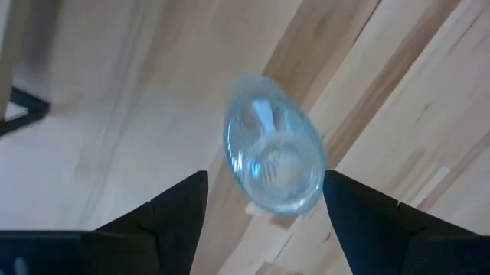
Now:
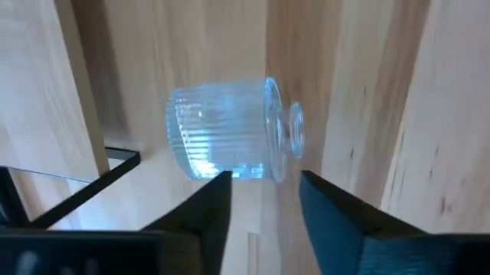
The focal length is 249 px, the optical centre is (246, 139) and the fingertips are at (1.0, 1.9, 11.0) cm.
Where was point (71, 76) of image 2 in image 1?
out of view
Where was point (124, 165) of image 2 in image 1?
[26, 117]
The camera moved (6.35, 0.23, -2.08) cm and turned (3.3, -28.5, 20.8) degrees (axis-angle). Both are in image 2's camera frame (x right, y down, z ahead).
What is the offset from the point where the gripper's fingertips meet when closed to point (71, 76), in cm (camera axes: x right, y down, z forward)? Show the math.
In image 1: out of view, so can't triangulate
Estimated depth: about 16.1 cm
Right of the camera: about -11.5 cm
Down from the camera: about -4.2 cm
From the fingertips = (right, down, depth) - fingertips = (-11.5, -4.2, 16.1) - (1.0, 1.9, 11.0) = (-12.5, -6.1, 5.1) cm
Would the fingertips close on that exact spot? no
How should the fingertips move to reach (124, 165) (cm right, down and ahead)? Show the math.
In image 1: (26, 117)
Lens distortion: small
Corrected for the turn = (26, 117) rotated by (-3.3, 28.5, -20.8) degrees = (193, 177)
Disparity in x = 193 - 124 = 69 px
Pixels from centre = 193 - 246 = -53 px
Depth = (focal length * move right - pixels from centre * move ahead) / disparity = (249 * 6.35 - (-53) * (-2.08)) / 69 = (1581.15 - 110.24) / 69 = 1470.91 / 69 = 21.3 cm
Right of the camera = (x - centre x) * depth / focal length = (124 - 246) * 21.3 / 249 = -10.4 cm
Down from the camera = (y - centre y) * depth / focal length = (165 - 139) * 21.3 / 249 = 2.2 cm
From the fingertips = (right, down, depth) - fingertips = (-10.4, 2.2, 21.3) - (1.0, 1.9, 11.0) = (-11.4, 0.3, 10.3) cm
Would the fingertips close on that exact spot? no
